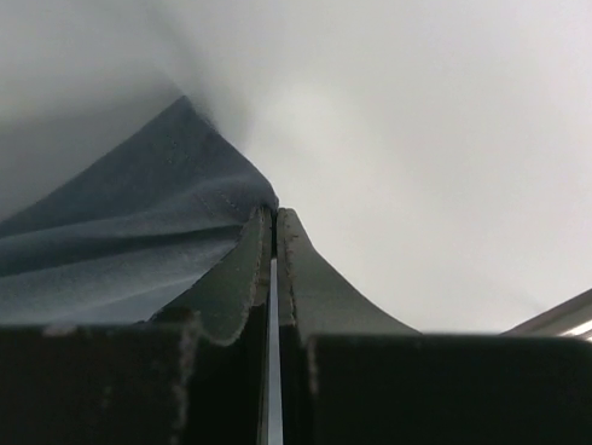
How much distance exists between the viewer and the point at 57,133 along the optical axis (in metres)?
0.20

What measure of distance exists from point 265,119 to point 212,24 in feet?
0.15

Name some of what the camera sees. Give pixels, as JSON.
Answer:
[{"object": "cloth", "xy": [100, 236]}]

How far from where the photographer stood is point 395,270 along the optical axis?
0.27 meters

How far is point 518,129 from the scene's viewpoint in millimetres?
225

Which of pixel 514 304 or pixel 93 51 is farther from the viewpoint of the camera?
pixel 514 304

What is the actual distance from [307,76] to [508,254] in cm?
16.0

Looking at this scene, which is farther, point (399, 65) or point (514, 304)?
point (514, 304)

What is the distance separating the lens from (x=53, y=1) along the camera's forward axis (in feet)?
0.55

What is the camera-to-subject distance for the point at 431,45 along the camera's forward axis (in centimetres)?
19.6

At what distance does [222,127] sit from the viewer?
0.21 metres

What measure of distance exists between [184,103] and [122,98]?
2.6 cm

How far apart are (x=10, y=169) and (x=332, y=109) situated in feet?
0.50

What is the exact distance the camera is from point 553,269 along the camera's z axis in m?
0.28

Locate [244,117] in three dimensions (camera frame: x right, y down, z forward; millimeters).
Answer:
(-24, -47, 205)

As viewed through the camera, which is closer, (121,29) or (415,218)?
(121,29)

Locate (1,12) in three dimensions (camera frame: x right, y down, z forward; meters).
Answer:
(-0.114, -0.081, 0.168)

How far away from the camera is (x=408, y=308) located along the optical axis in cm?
28.7
